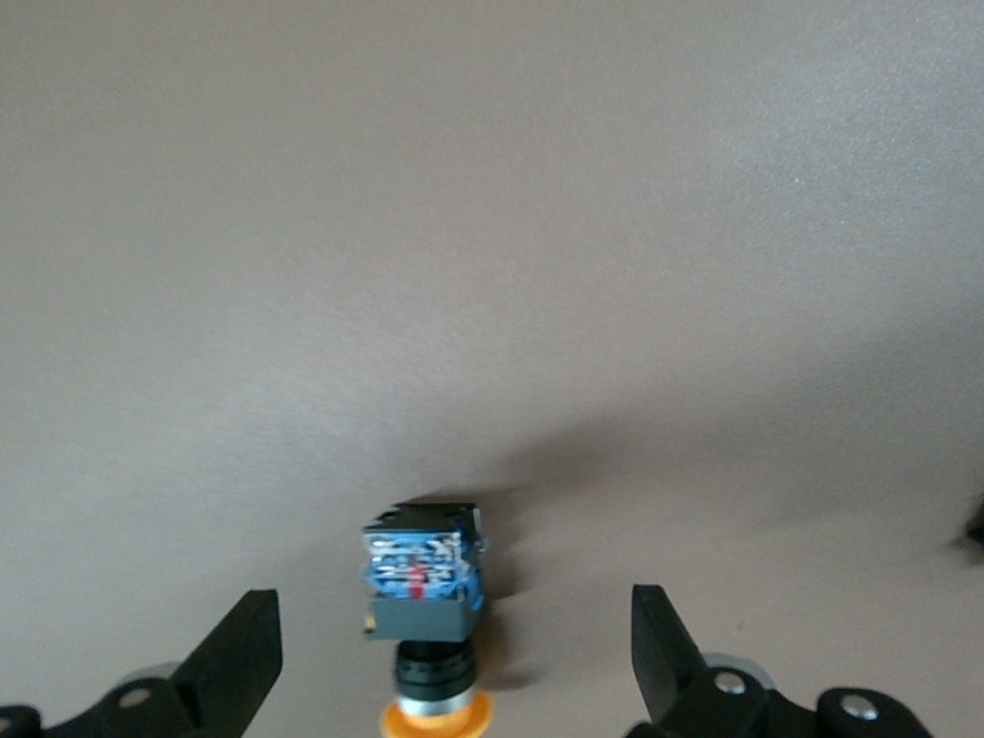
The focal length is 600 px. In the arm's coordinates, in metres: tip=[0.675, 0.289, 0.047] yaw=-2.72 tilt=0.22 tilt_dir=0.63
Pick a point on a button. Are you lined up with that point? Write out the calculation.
Button: at (425, 577)
Spot straight below the gripper: (498, 530)
Gap right in the picture ≈ -0.019 m
Gap up in the picture ≈ -0.007 m
Picture right, in the arm's axes = (cos(yaw), sin(yaw)) = (cos(-2.72), sin(-2.72)) = (-0.912, -0.409)
Picture up, in the arm's axes = (-sin(yaw), cos(yaw)) = (0.409, -0.912)
Move = gap right × picture right + gap up × picture up = -0.019 × (-0.912, -0.409) + (-0.007) × (0.409, -0.912) = (0.014, 0.014) m
New position = tip + move = (0.675, 0.289) + (0.014, 0.014) = (0.689, 0.303) m
Distance to move = √(0.014² + 0.014²) = 0.01980 m
Lined up (within 0.02 m)? 0.01980 < 0.02, so yes
